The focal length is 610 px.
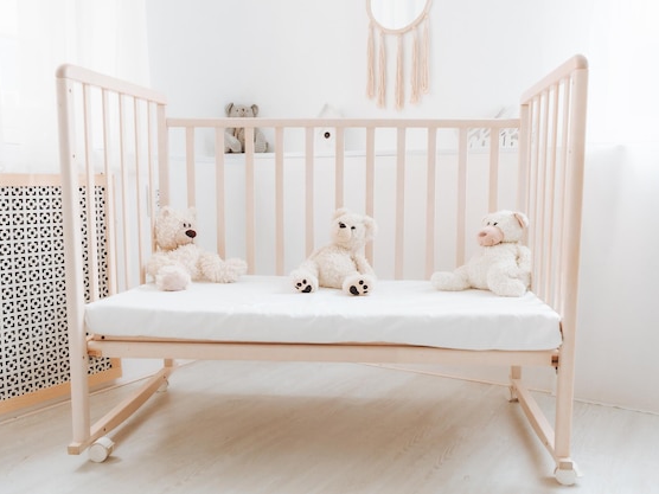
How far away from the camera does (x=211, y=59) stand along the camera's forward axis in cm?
254

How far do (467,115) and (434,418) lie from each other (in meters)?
1.13

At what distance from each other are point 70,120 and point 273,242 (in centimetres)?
111

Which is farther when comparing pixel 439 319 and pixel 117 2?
pixel 117 2

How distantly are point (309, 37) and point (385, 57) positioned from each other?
1.24 ft

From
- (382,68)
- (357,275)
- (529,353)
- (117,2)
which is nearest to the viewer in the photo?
(529,353)

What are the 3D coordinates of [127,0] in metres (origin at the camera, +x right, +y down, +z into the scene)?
(-0.65, -0.79, 1.97)

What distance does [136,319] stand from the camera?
1412 millimetres

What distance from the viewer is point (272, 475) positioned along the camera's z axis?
4.67ft

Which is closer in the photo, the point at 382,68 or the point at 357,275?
the point at 357,275

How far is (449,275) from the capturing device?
1.69m

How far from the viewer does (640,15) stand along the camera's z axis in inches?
66.4

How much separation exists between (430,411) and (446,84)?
3.98ft

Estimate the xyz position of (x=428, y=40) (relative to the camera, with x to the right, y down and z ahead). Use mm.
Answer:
(375, -780, 2311)

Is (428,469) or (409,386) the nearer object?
(428,469)

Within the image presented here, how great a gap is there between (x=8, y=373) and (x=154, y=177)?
83 cm

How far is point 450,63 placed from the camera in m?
2.28

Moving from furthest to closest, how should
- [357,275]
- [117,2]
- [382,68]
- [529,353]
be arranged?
[382,68]
[117,2]
[357,275]
[529,353]

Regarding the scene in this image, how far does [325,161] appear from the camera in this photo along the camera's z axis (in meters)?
2.29

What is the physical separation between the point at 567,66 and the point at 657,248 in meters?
0.68

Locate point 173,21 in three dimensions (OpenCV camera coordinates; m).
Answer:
(-0.60, -0.86, 2.35)

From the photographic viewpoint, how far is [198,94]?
2.49 meters

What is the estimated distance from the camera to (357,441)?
1.60 m
